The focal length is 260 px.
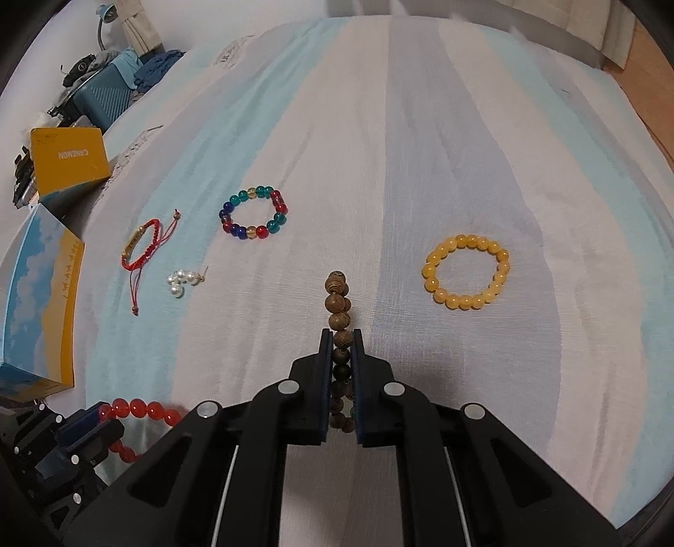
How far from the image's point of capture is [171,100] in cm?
48.0

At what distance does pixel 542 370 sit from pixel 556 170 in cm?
25.0

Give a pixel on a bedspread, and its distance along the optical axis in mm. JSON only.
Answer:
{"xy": [421, 126], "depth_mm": 269}

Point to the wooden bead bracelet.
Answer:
[337,303]

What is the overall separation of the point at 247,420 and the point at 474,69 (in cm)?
66.0

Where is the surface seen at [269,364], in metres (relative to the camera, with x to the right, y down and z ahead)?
(-0.051, 0.061, 0.163)

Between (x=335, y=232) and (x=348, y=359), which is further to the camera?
(x=335, y=232)

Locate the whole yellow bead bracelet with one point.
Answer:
(466, 272)

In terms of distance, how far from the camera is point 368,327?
16.8 cm

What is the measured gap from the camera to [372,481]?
0.124 metres

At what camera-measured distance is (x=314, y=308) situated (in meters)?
0.177

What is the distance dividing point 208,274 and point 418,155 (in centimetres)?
23.2

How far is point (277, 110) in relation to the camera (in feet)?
1.067

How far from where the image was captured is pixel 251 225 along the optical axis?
0.216 meters

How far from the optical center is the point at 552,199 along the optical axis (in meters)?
0.203

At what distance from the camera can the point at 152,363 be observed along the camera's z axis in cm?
16.8

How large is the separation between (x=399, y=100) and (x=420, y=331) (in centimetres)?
32.5

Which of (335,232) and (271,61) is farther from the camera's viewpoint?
(271,61)

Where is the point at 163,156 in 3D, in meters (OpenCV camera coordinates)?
(-0.298, -0.193, 0.315)

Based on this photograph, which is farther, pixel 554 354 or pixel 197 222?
pixel 197 222
